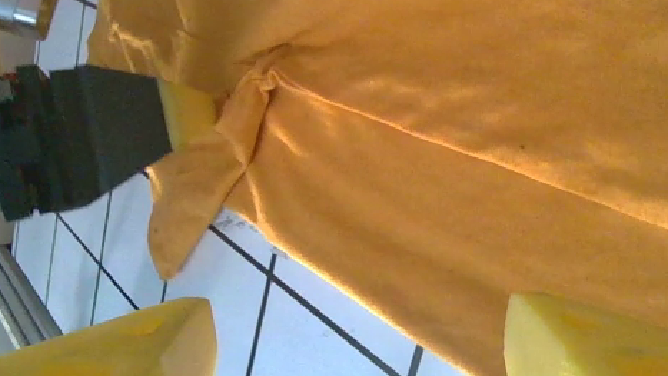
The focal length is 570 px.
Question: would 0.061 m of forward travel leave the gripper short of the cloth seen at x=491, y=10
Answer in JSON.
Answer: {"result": true}

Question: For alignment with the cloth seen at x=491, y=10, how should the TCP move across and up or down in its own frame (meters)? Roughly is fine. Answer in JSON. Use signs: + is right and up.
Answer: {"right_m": 0.05, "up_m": 0.01}

